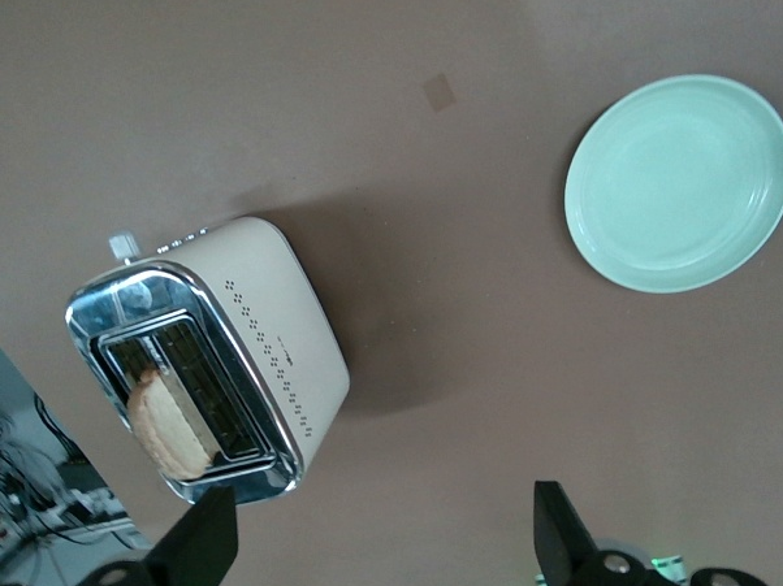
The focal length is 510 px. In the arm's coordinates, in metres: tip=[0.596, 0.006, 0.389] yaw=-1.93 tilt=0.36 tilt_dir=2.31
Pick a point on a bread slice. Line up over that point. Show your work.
Bread slice: at (169, 425)
Where the gripper would land: (473, 214)
Gap right in the image ≈ -0.242 m
Gap up in the image ≈ -0.141 m
Image right, in the arm's axes = (cos(yaw), sin(yaw)) = (cos(-1.93), sin(-1.93)) = (-0.352, -0.936)
Image up, in the arm's axes = (-sin(yaw), cos(yaw)) = (0.936, -0.352)
Move = gap right × image right + gap up × image up = -0.242 × (-0.352, -0.936) + (-0.141) × (0.936, -0.352) = (-0.047, 0.276) m
New position = tip + move = (0.596, 0.006) + (-0.047, 0.276) = (0.549, 0.282) m
Length of the move = √((-0.047)² + 0.276²) = 0.280 m
Already lined up (within 0.02 m)? 0.280 ≥ 0.02, so no
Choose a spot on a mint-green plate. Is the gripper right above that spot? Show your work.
Mint-green plate: at (680, 176)
Where the gripper would land: (473, 214)
Gap right in the image ≈ 0.196 m
Gap up in the image ≈ 0.043 m
Image right, in the arm's axes = (cos(yaw), sin(yaw)) = (cos(-1.93), sin(-1.93)) = (-0.352, -0.936)
Image up, in the arm's axes = (-sin(yaw), cos(yaw)) = (0.936, -0.352)
Move = gap right × image right + gap up × image up = 0.196 × (-0.352, -0.936) + 0.043 × (0.936, -0.352) = (-0.029, -0.199) m
New position = tip + move = (0.596, 0.006) + (-0.029, -0.199) = (0.567, -0.193) m
Length of the move = √((-0.029)² + (-0.199)²) = 0.201 m
Lined up (within 0.02 m)? 0.201 ≥ 0.02, so no
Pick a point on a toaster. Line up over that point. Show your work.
Toaster: at (217, 312)
Where the gripper would land: (473, 214)
Gap right in the image ≈ -0.193 m
Gap up in the image ≈ -0.043 m
Image right, in the arm's axes = (cos(yaw), sin(yaw)) = (cos(-1.93), sin(-1.93)) = (-0.352, -0.936)
Image up, in the arm's axes = (-sin(yaw), cos(yaw)) = (0.936, -0.352)
Move = gap right × image right + gap up × image up = -0.193 × (-0.352, -0.936) + (-0.043) × (0.936, -0.352) = (0.028, 0.196) m
New position = tip + move = (0.596, 0.006) + (0.028, 0.196) = (0.624, 0.202) m
Length of the move = √(0.028² + 0.196²) = 0.198 m
Already lined up (within 0.02 m)? 0.198 ≥ 0.02, so no
